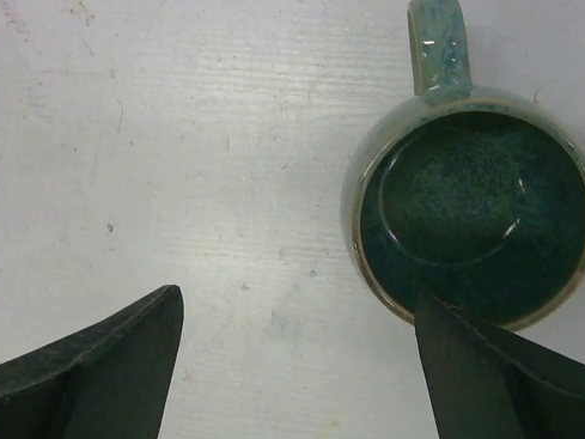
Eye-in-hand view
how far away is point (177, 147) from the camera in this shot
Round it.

Its depth is about 28 cm.

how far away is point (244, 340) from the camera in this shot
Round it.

Its depth is about 30 cm.

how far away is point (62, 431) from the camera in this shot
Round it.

Its depth is about 8 cm.

